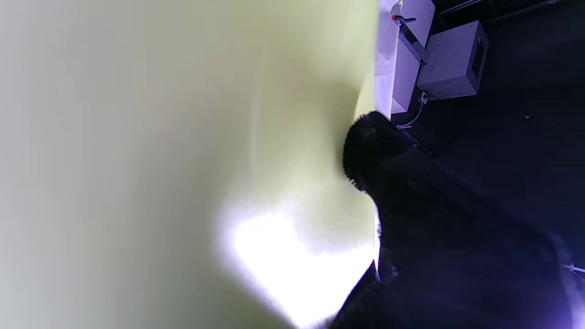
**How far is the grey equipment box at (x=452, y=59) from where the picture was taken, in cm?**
205.3

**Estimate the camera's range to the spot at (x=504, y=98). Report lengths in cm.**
205.2

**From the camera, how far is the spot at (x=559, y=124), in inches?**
68.7

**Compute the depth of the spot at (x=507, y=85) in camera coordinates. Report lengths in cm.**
204.4

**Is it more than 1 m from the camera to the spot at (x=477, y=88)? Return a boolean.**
True

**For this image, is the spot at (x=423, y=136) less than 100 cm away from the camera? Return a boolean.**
False

